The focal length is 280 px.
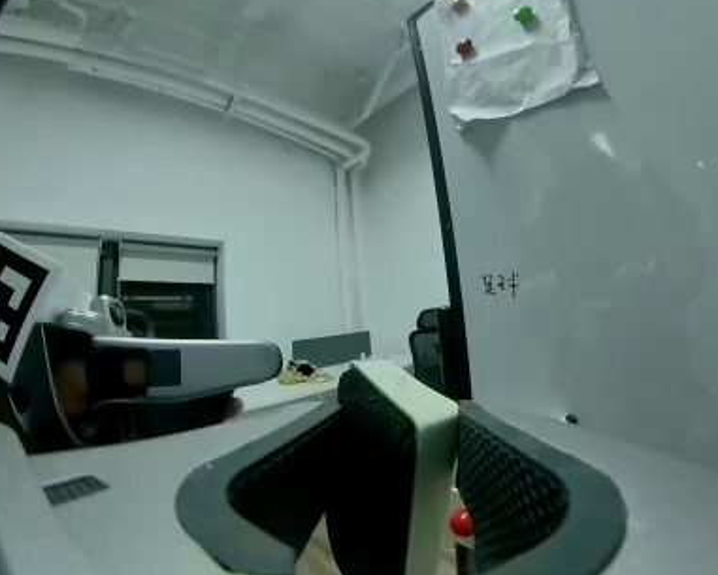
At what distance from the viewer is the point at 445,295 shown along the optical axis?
2.119 metres

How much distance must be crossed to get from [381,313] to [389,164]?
1.395 metres

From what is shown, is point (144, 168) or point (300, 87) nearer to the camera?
point (144, 168)

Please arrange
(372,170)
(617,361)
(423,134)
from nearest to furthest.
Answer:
(617,361), (423,134), (372,170)

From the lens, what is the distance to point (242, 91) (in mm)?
1781

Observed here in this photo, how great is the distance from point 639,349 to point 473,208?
252mm

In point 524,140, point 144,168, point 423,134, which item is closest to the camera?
point 524,140

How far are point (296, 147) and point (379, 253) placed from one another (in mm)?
1264

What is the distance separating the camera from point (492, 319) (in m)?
0.326

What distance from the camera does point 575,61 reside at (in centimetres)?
21.1

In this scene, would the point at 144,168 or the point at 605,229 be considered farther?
the point at 144,168

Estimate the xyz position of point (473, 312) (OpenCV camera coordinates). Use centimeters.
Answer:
(14.7, 3.3, 34.6)

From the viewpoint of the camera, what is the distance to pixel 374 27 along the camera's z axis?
186.4 cm

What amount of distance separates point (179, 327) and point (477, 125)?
2.298m

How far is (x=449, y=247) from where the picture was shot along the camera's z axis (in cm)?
37.5

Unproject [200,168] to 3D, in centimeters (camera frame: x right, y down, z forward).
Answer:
(-122.3, -88.0, 197.3)

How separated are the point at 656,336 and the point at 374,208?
2.598m

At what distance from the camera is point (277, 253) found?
2305 millimetres

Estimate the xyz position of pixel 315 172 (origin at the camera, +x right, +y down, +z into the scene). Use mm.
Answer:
(-429, -1086, 2603)

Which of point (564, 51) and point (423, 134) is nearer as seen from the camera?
point (564, 51)

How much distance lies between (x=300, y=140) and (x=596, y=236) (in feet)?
8.783

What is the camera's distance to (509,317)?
12.07 inches

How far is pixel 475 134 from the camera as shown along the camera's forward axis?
331 millimetres
